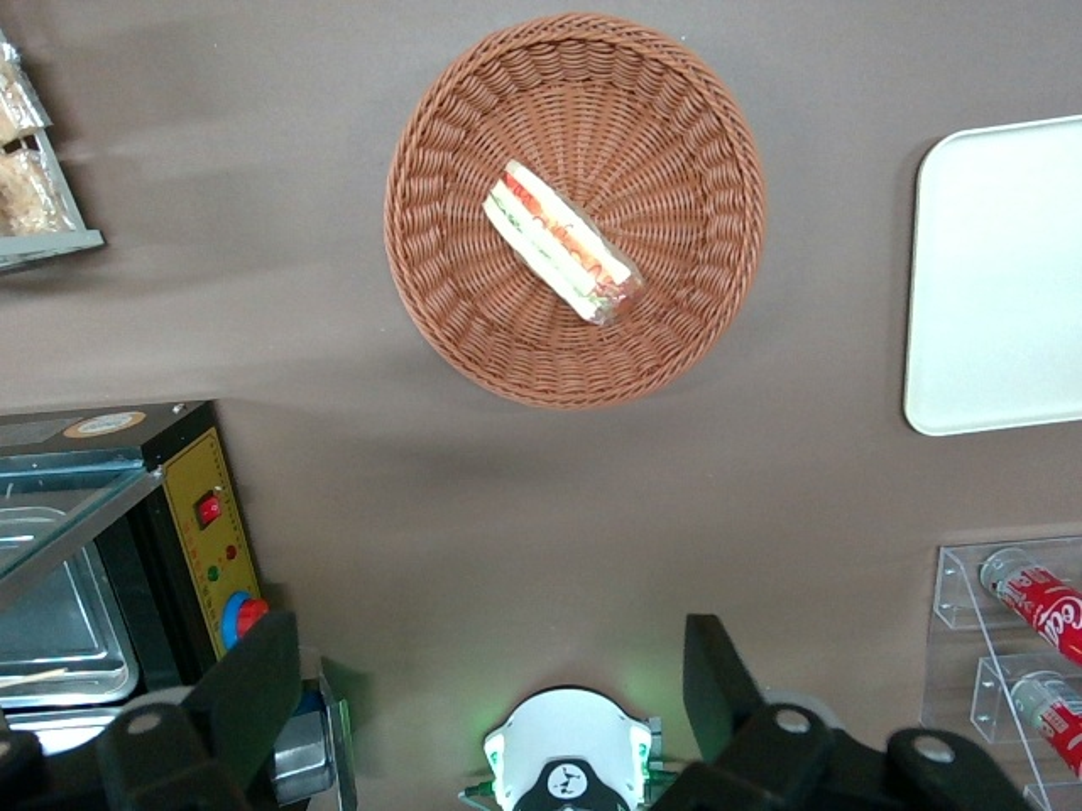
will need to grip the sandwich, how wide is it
5.2 cm
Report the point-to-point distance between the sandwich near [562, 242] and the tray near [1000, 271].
39.6 cm
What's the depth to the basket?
56.2 cm
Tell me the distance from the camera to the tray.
56.6 cm
